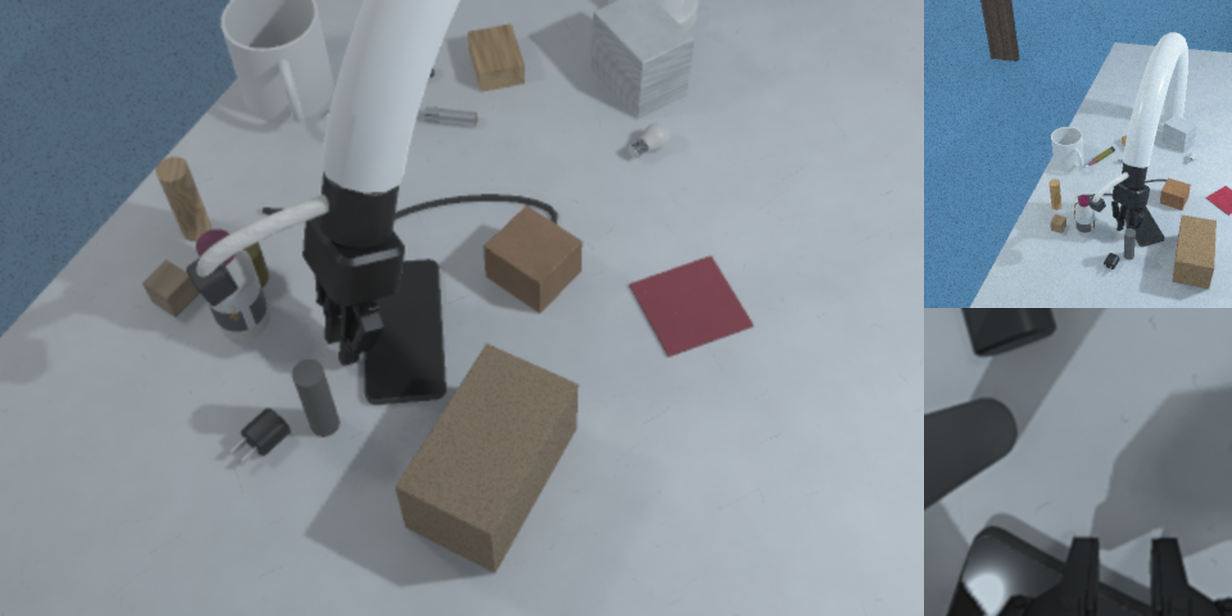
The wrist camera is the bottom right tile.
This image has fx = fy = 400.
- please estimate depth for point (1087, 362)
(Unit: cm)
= 13.4
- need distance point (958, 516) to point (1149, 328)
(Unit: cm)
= 10.8
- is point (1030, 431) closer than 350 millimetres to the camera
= Yes
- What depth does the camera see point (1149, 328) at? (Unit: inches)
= 5.0
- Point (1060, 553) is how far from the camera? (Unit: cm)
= 15.7
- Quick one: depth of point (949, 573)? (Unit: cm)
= 17.5
